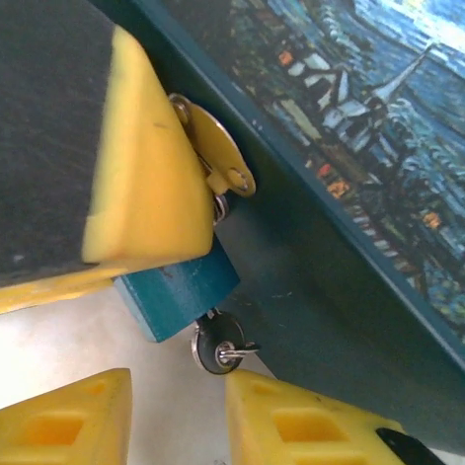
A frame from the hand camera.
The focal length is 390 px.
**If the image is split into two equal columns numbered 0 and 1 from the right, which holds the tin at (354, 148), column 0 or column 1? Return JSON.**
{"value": "column 0"}

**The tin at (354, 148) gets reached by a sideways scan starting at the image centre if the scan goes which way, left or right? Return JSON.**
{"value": "right"}

